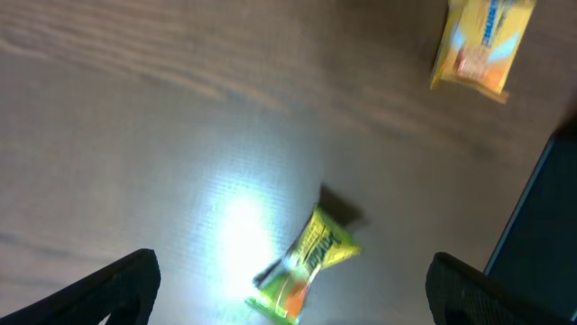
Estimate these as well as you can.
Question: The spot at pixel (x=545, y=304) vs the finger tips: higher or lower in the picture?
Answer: Lower

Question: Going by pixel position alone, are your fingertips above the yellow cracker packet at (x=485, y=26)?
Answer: No

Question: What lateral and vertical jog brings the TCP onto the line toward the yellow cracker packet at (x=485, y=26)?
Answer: Right: 13.9 cm, up: 6.8 cm

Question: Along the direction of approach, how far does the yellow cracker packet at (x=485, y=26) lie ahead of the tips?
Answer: Approx. 15.8 cm

